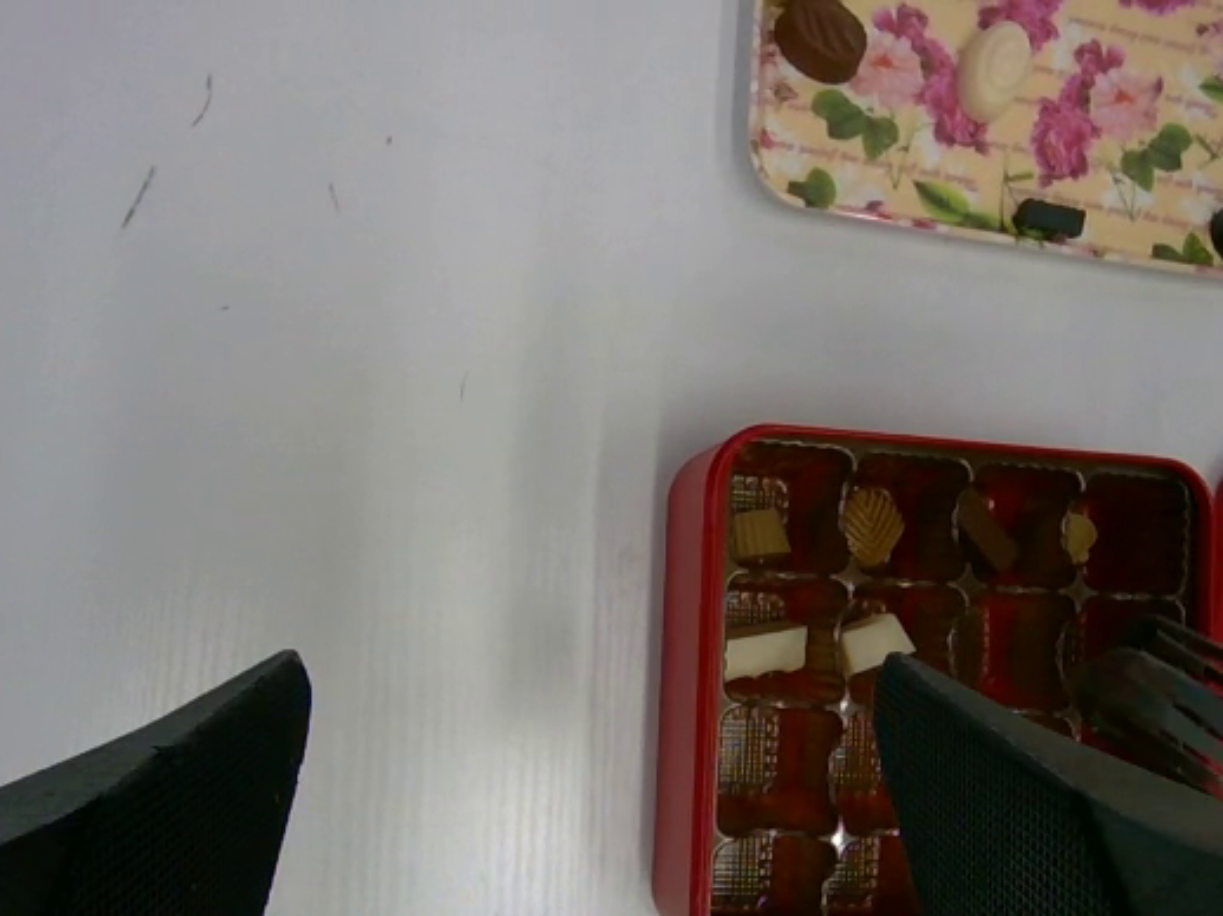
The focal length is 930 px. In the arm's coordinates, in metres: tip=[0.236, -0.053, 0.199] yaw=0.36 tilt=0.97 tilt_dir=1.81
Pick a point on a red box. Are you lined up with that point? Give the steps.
Red box: pixel (815, 910)
Spot straight below the gripper: (505, 665)
Error right in the image ≈ 0.108 m
Error up in the image ≈ -0.087 m
Image right, in the arm's axes = (cos(yaw), sin(yaw)) = (cos(0.36), sin(0.36)) = (0.936, 0.352)
Image up, in the arm's axes = (-sin(yaw), cos(yaw)) = (-0.352, 0.936)
Move = error right × image right + error up × image up = 0.108 × (0.936, 0.352) + (-0.087) × (-0.352, 0.936) = (0.132, -0.043) m
Goal = tip + move = (0.236, -0.053) + (0.132, -0.043) = (0.368, -0.096) m
Distance to move = √(0.132² + (-0.043)²) = 0.139 m
Lined up (within 0.02 m)? 0.139 ≥ 0.02, so no
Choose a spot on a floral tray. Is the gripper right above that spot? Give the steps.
Floral tray: pixel (1162, 112)
Spot straight below the gripper: (505, 665)
Error right in the image ≈ 0.270 m
Error up in the image ≈ 0.230 m
Image right, in the arm's axes = (cos(yaw), sin(yaw)) = (cos(0.36), sin(0.36)) = (0.936, 0.352)
Image up, in the arm's axes = (-sin(yaw), cos(yaw)) = (-0.352, 0.936)
Move = error right × image right + error up × image up = 0.270 × (0.936, 0.352) + 0.230 × (-0.352, 0.936) = (0.172, 0.310) m
Goal = tip + move = (0.236, -0.053) + (0.172, 0.310) = (0.408, 0.257) m
Distance to move = √(0.172² + 0.310²) = 0.355 m
Lined up (within 0.02 m)? 0.355 ≥ 0.02, so no
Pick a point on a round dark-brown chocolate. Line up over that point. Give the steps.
Round dark-brown chocolate: pixel (815, 34)
Spot straight below the gripper: (505, 665)
Error right in the image ≈ 0.114 m
Error up in the image ≈ 0.241 m
Image right, in the arm's axes = (cos(yaw), sin(yaw)) = (cos(0.36), sin(0.36)) = (0.936, 0.352)
Image up, in the arm's axes = (-sin(yaw), cos(yaw)) = (-0.352, 0.936)
Move = error right × image right + error up × image up = 0.114 × (0.936, 0.352) + 0.241 × (-0.352, 0.936) = (0.022, 0.266) m
Goal = tip + move = (0.236, -0.053) + (0.022, 0.266) = (0.258, 0.213) m
Distance to move = √(0.022² + 0.266²) = 0.267 m
Lined up to begin with (within 0.02 m)? 0.267 ≥ 0.02, so no
